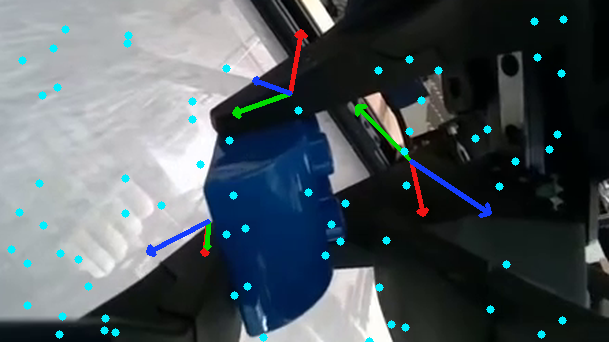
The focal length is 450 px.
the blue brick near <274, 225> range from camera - 9.1 cm.
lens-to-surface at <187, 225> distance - 25.0 cm.
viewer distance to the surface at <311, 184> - 9.7 cm.
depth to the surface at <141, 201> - 22.9 cm.
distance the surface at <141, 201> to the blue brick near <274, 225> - 16.0 cm.
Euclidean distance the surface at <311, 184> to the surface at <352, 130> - 39.3 cm.
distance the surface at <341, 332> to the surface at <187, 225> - 15.5 cm.
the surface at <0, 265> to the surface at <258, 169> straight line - 13.5 cm.
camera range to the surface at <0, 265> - 16.1 cm.
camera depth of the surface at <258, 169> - 8.9 cm.
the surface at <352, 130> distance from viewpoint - 48.4 cm.
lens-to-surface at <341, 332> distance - 33.8 cm.
